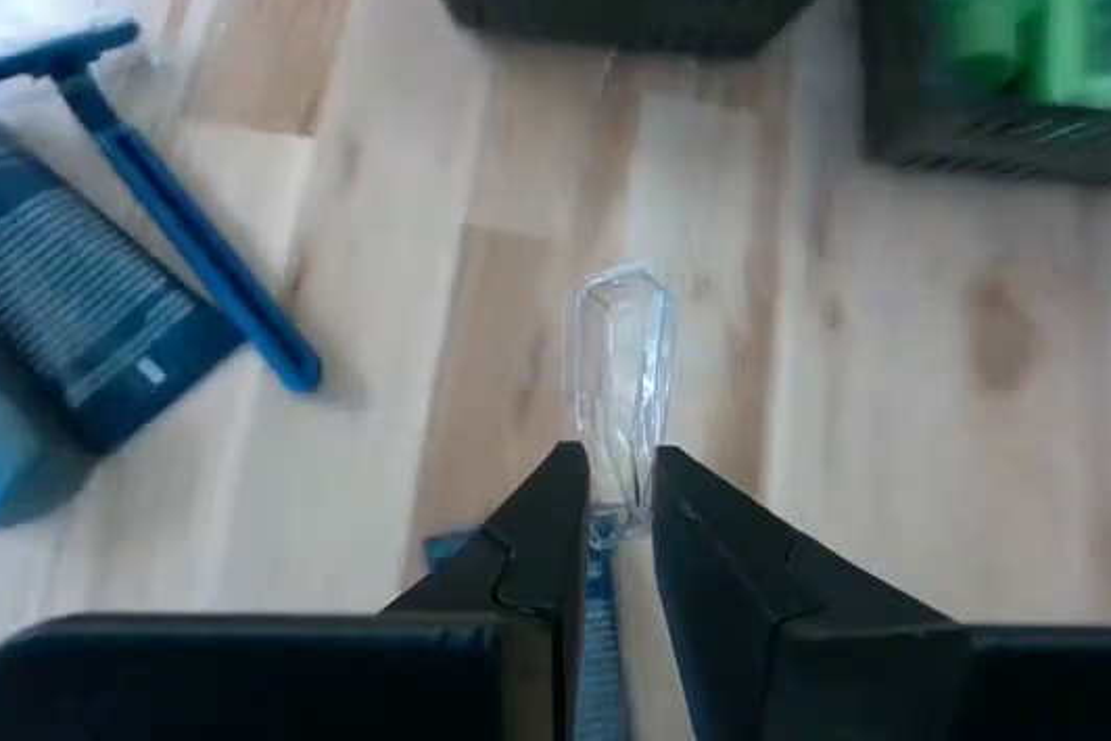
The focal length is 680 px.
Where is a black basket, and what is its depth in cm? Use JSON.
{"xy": [688, 21], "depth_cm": 17.4}
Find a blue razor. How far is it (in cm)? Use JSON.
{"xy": [57, 61], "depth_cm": 16.9}
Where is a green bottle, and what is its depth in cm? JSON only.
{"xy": [1109, 65], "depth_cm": 17.5}
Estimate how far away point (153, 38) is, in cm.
18.8
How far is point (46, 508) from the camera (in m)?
0.16
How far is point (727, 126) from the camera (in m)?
0.19
